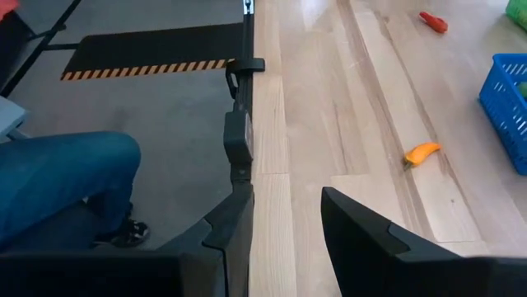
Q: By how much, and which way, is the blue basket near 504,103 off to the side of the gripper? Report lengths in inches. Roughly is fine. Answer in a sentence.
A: Taken left-right from the claw, the blue basket near 504,103 is located 10 inches right.
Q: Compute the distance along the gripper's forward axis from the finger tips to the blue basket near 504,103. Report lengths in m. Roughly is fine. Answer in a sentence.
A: Along the tool axis, the blue basket near 504,103 sits beyond the tool tip by 0.21 metres.
